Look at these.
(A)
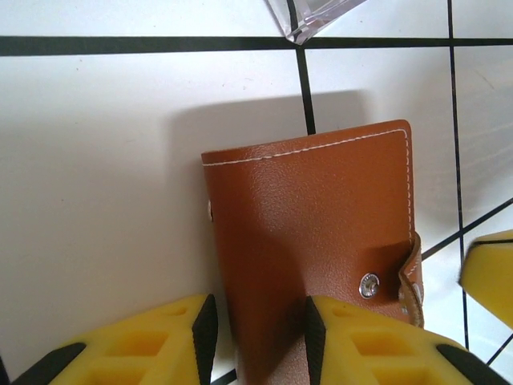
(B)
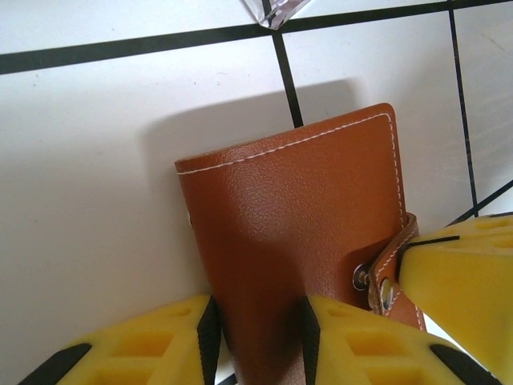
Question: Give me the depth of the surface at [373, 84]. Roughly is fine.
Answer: 5 in.

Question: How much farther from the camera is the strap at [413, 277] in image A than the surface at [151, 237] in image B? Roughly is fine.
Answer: 1 in.

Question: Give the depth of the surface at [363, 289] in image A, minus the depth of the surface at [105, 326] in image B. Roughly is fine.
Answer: 1 in.

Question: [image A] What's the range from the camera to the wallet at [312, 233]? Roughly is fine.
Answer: 4 in.

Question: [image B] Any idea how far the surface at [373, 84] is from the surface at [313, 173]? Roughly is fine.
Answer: 2 in.

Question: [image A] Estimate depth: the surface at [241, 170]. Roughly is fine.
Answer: 3 in.

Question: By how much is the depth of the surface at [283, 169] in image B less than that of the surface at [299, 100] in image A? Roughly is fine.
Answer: 1 in.

